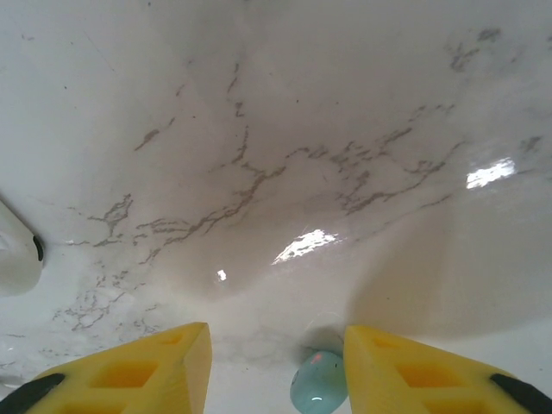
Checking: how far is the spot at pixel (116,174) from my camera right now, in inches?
~3 inches.
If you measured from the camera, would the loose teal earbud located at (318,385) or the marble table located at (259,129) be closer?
The marble table.
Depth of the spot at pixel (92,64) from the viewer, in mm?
~74 millimeters.
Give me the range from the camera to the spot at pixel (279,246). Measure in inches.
~3 inches.
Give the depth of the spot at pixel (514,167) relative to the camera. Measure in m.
~0.07 meters.
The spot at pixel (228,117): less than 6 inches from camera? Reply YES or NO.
YES.
